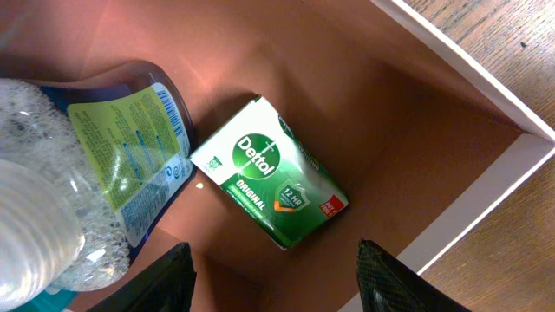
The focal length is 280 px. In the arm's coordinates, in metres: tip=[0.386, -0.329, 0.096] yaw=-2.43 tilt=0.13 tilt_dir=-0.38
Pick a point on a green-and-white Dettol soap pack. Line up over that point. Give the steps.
Green-and-white Dettol soap pack: pixel (253, 157)
Spot straight below the gripper: (285, 171)
Offset right in the picture ≈ -0.019 m
Offset up in the picture ≈ 0.009 m
Picture right, in the arm's axes = (cos(yaw), sin(yaw)) = (cos(-2.43), sin(-2.43)) = (-0.757, -0.653)
Picture up, in the arm's axes = (-sin(yaw), cos(yaw)) = (0.653, -0.757)
Move = offset right * picture right + offset up * picture up = -0.019 * (-0.757, -0.653) + 0.009 * (0.653, -0.757) = (0.020, 0.006) m
Goal = tip + move = (0.386, -0.329) + (0.020, 0.006) = (0.406, -0.323) m
Length of the move = sqrt(0.020^2 + 0.006^2) = 0.021 m
Lined up already (within 0.02 m)? 0.021 >= 0.02, so no
